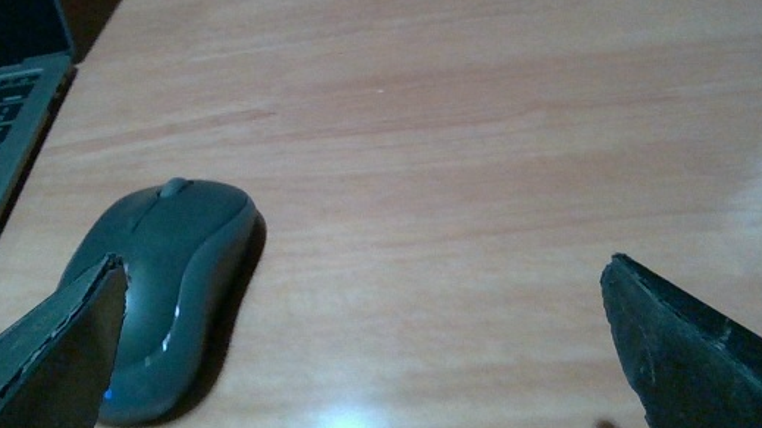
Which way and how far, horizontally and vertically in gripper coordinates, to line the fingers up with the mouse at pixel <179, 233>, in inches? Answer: Left by 2.1 inches, down by 2.2 inches.
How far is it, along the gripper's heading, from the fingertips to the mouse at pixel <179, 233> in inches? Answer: Approx. 3.2 inches.
